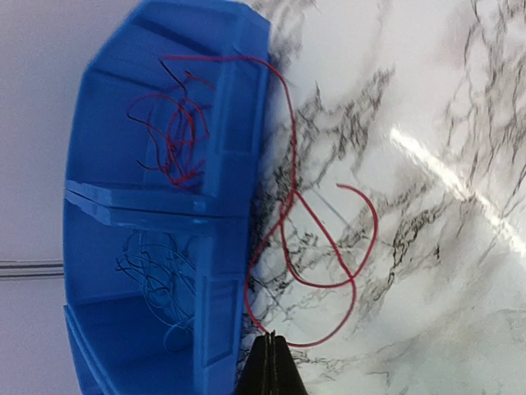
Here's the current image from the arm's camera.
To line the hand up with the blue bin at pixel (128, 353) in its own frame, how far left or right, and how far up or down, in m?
0.130 m left / 0.126 m down.
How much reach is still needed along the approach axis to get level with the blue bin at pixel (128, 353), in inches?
2.7 in.
